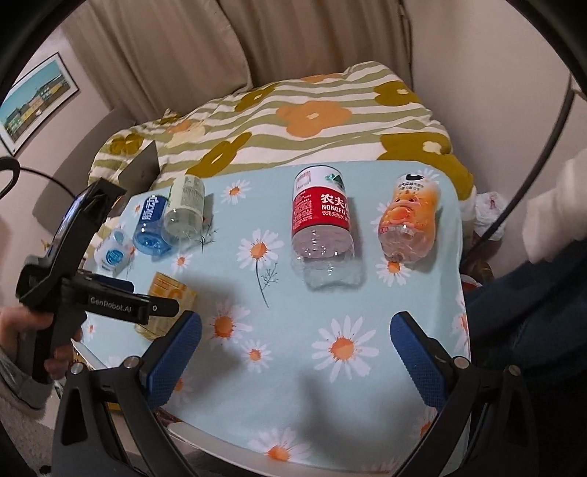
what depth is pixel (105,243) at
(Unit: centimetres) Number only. 31.1
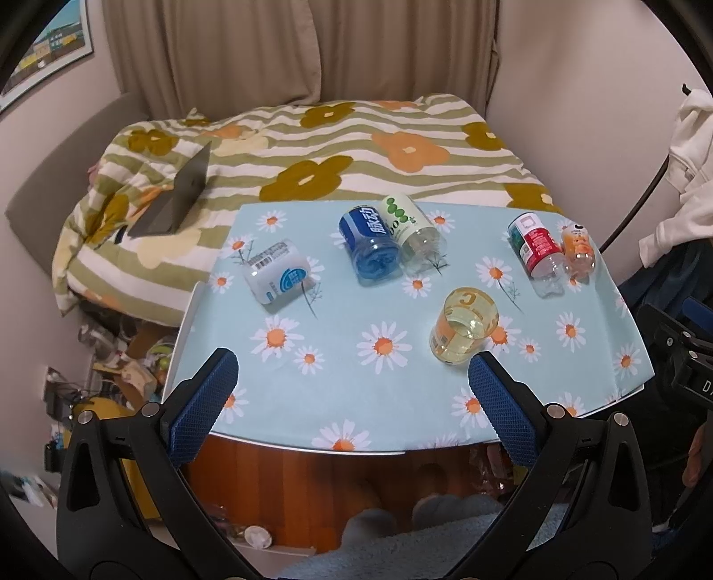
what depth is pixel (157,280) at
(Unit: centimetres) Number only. 67.4
